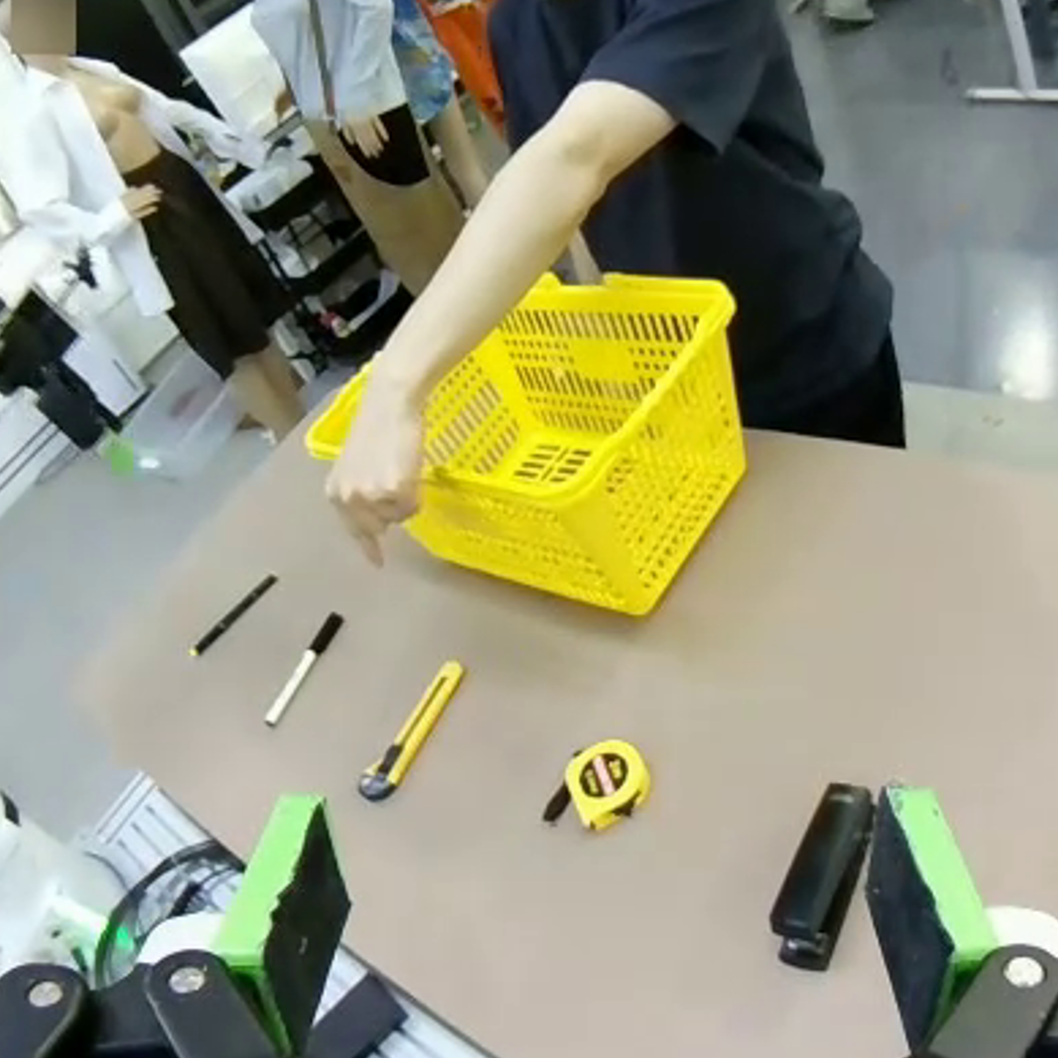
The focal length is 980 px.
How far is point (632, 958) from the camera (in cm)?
61.2
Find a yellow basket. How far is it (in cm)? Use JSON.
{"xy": [605, 515], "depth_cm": 72.9}
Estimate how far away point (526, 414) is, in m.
1.058
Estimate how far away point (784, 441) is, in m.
0.918
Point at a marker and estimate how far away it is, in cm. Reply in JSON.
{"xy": [267, 583], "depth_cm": 109.5}
